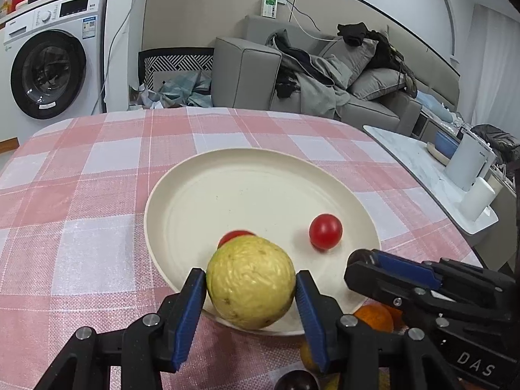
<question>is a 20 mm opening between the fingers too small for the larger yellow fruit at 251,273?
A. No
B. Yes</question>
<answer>B.</answer>
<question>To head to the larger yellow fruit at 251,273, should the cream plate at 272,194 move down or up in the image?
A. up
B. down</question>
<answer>B.</answer>
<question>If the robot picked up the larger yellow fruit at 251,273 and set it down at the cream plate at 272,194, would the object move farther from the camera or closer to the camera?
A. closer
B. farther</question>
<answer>B.</answer>
